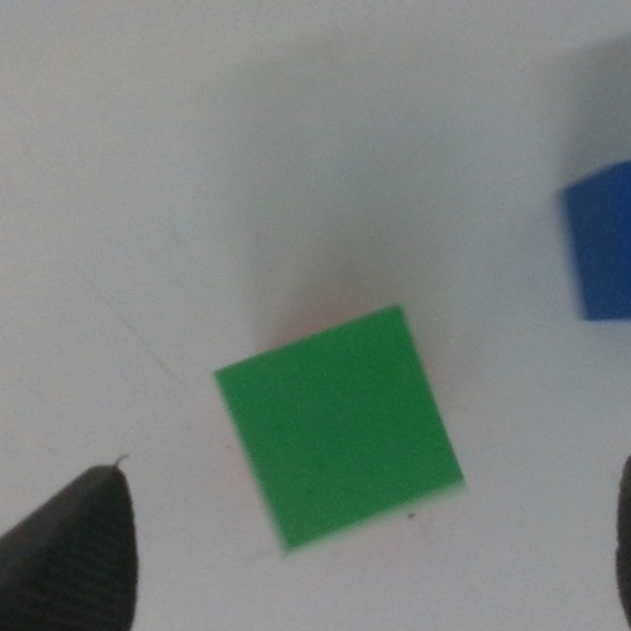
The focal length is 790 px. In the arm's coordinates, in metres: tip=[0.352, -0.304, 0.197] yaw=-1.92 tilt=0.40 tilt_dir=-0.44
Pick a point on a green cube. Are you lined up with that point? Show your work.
Green cube: pixel (332, 402)
Spot straight below the gripper: (360, 436)
Offset right in the image: about -0.007 m
Offset up in the image: about 0.009 m
Image right, in the arm's axes = (cos(yaw), sin(yaw)) = (cos(-1.92), sin(-1.92)) = (-0.342, -0.940)
Image up, in the arm's axes = (-sin(yaw), cos(yaw)) = (0.940, -0.342)
Move = offset right * image right + offset up * image up = -0.007 * (-0.342, -0.940) + 0.009 * (0.940, -0.342) = (0.011, 0.004) m
New position = tip + move = (0.352, -0.304) + (0.011, 0.004) = (0.363, -0.300) m
Distance to move = sqrt(0.011^2 + 0.004^2) = 0.012 m
Lined up (within 0.02 m)? 0.012 < 0.02, so yes
